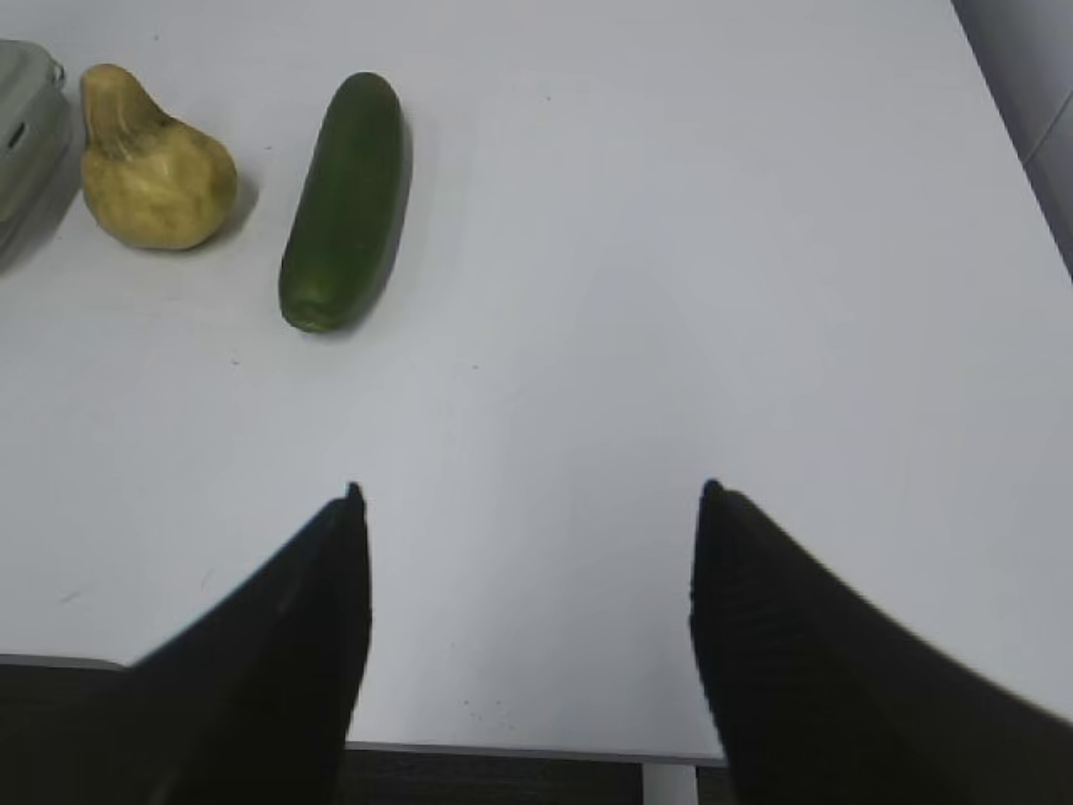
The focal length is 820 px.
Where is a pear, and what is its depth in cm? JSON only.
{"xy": [155, 173], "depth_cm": 39.0}
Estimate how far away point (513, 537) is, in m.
0.35
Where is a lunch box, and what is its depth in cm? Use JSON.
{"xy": [24, 145], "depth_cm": 40.9}
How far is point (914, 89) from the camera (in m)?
0.53
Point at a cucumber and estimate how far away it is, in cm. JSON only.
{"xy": [342, 198], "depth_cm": 40.3}
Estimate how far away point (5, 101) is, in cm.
40.7
